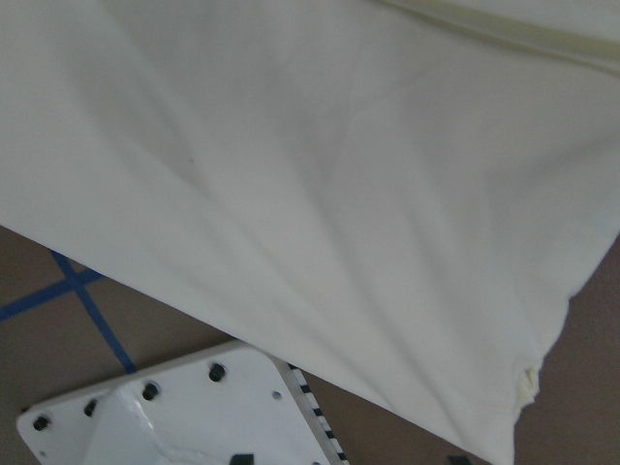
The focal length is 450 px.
1. Which one's further back, the spot at pixel (65,284) or the spot at pixel (551,384)?
Between the spot at pixel (65,284) and the spot at pixel (551,384), the greater distance from the camera belongs to the spot at pixel (65,284).
2. Can you tell how far the spot at pixel (580,99) is from the camera?
The camera is separated from the spot at pixel (580,99) by 21.1 centimetres.
3. Which is closer to where the photo was taken from, the spot at pixel (91,368) or the spot at pixel (15,190)?
Of the spot at pixel (91,368) and the spot at pixel (15,190), the lower depth value goes to the spot at pixel (15,190).
4. From the camera's viewpoint, is the spot at pixel (360,419) closer in than the spot at pixel (302,148)?
No.
